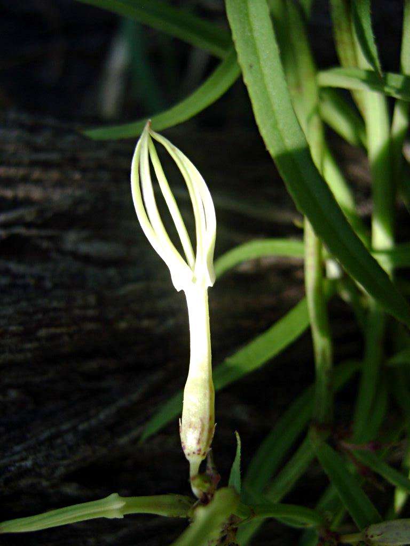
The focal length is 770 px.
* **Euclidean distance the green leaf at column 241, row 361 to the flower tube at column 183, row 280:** 26 mm
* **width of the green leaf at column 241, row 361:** 4 mm
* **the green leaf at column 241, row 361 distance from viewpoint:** 110 mm
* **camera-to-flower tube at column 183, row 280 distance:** 88 mm
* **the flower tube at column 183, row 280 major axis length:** 42 mm
